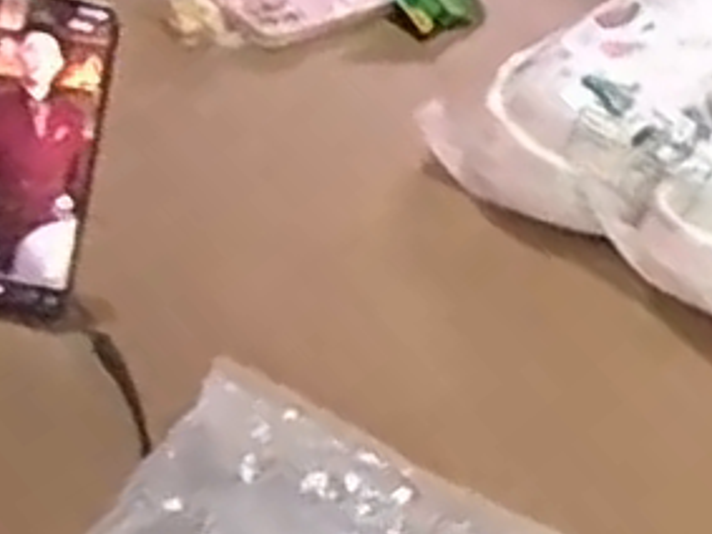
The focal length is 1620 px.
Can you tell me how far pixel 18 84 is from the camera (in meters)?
0.758

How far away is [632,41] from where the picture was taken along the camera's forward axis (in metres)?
0.958

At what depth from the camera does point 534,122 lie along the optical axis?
91.3 cm

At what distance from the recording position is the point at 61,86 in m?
0.756

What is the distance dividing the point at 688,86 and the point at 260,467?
37.6cm

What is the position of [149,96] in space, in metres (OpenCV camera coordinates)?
(-0.120, -0.099, 0.938)

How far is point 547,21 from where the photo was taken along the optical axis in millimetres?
1097

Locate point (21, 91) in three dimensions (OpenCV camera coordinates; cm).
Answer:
(-15.9, -8.3, 76.0)

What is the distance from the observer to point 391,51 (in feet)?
3.500

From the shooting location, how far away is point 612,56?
0.944 meters

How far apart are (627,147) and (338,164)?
6.72 inches

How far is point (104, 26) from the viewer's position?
751 mm

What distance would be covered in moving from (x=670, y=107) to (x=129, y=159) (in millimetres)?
306

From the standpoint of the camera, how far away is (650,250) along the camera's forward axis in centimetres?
88.1

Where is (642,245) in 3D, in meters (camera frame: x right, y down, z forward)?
(0.156, -0.012, 0.890)
